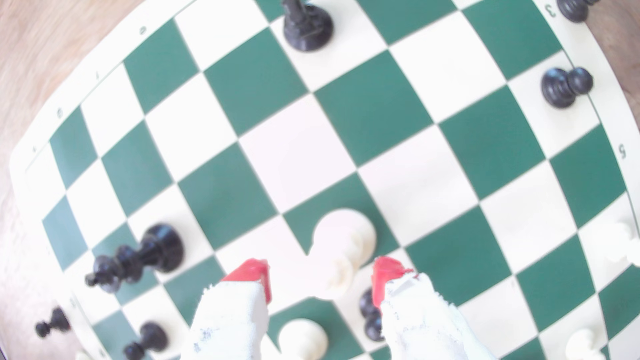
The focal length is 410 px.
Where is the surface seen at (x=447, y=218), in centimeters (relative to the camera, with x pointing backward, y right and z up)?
(-16.4, 4.6, -1.2)

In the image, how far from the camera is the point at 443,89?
160 millimetres

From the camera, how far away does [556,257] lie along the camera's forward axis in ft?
0.520

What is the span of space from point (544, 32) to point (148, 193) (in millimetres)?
201

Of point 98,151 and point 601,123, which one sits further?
point 98,151

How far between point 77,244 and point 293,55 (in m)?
0.162

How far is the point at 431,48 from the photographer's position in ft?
0.520

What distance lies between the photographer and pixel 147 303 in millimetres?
187

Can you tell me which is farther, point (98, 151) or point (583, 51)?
point (98, 151)

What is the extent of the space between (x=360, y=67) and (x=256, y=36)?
0.049 m

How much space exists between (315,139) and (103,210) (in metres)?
0.121

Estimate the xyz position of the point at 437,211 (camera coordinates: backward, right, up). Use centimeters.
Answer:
(-16.4, 4.1, -1.0)

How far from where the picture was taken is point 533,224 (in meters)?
0.159

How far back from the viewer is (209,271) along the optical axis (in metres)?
0.180

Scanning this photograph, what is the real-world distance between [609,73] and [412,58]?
10.1cm

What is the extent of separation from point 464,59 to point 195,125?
0.121 m

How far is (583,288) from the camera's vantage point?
0.157 metres

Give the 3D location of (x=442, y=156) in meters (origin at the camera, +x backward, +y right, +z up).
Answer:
(-0.162, 0.043, 0.013)

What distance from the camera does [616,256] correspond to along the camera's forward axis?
147 millimetres

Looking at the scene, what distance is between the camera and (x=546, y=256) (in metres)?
0.159
